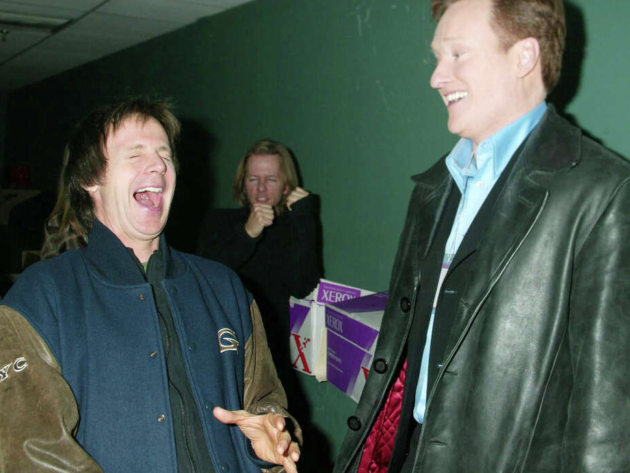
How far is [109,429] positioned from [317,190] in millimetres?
2313

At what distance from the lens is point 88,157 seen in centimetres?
149

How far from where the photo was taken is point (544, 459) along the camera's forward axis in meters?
1.19

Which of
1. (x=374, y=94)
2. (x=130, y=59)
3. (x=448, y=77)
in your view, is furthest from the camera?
(x=130, y=59)

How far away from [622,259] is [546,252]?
132mm

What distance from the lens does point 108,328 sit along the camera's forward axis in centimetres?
132

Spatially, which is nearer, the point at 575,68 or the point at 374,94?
the point at 575,68

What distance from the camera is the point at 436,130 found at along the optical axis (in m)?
2.68

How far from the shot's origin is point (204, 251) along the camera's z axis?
3.05 metres

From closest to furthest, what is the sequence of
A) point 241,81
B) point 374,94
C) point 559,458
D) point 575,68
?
point 559,458, point 575,68, point 374,94, point 241,81

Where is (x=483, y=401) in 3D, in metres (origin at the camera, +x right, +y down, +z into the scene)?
(0.32, 0.31, 1.22)

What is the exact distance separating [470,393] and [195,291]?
2.08ft

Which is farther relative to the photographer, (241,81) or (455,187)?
(241,81)

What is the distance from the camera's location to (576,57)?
2038 millimetres

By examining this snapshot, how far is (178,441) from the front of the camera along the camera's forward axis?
4.32 ft

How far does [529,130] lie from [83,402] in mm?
1054

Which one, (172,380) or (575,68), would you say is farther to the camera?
(575,68)

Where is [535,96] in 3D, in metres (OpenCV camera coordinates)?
(0.48, -0.30, 1.40)

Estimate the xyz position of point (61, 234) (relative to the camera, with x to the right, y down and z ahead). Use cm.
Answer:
(-72, -1, 192)

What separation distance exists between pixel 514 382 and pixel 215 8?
3.64m

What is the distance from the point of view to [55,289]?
4.27ft

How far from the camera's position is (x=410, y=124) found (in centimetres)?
281

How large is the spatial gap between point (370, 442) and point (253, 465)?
1.08ft
